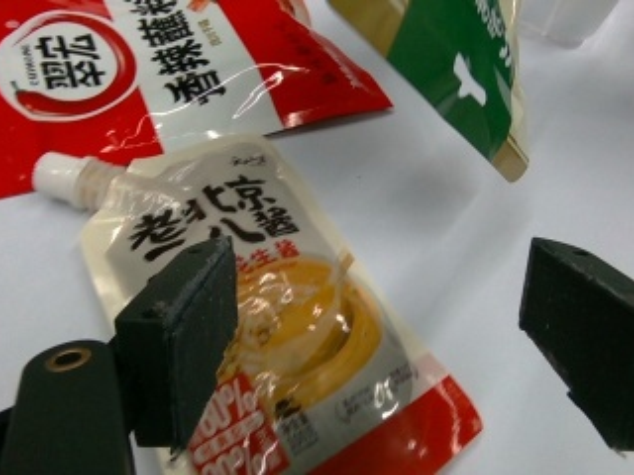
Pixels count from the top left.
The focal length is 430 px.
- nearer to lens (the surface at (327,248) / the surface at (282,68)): the surface at (327,248)
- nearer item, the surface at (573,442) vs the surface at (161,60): the surface at (573,442)
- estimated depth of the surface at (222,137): 8.1 inches
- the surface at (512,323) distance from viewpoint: 6.6 inches
